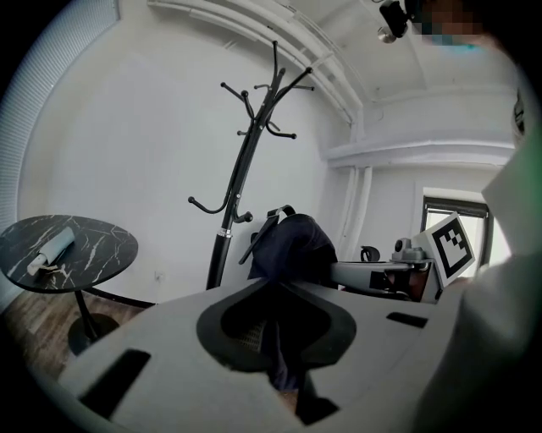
I need to know which of the spot at (158, 169) and the spot at (255, 97) is farther from the camera. Answer: the spot at (255, 97)
Give the depth of the spot at (262, 178) relative to the camera. Use centimeters. Answer: 108.8 cm
what depth is the spot at (208, 285) at
Use centimeters. Answer: 37.8 cm
